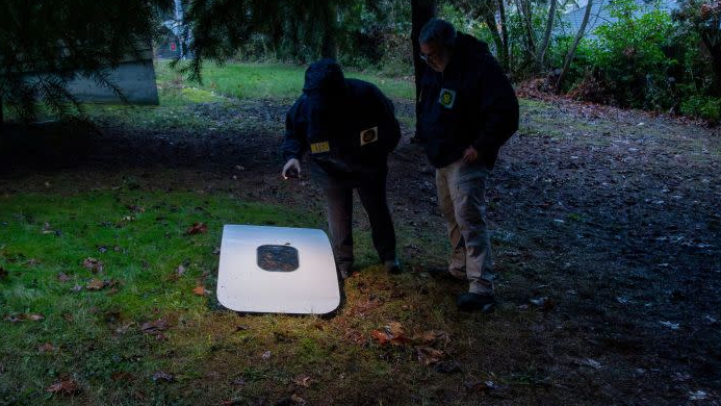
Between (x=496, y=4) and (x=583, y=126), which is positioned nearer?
(x=583, y=126)

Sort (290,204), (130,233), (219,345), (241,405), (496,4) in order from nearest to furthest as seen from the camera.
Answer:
(241,405)
(219,345)
(130,233)
(290,204)
(496,4)

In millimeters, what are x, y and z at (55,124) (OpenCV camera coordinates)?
(-1409, -364, 2965)

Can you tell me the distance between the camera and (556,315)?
487 cm

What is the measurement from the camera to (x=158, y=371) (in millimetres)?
3717

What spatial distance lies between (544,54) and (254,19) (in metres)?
16.9

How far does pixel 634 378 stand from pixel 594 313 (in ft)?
3.25

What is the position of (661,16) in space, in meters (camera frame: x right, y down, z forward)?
(7.22, -4.50, 16.66)

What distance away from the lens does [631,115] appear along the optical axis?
52.0ft

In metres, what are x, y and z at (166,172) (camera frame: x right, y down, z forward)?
(-2.45, -0.39, 8.21)

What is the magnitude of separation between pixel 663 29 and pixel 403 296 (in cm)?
1414

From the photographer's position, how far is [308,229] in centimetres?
532

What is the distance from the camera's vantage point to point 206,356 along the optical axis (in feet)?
13.0

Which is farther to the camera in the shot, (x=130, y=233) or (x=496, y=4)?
(x=496, y=4)

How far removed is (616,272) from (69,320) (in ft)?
14.9

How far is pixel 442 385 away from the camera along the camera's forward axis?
12.5 feet

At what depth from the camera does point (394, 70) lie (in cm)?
2088

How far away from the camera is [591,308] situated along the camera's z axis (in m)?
5.06

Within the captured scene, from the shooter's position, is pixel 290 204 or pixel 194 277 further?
pixel 290 204

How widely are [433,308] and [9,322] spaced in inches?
113

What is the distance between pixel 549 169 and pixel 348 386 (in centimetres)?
728

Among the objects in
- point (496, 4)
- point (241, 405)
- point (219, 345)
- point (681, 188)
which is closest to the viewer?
point (241, 405)

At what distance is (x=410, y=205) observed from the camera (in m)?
7.86
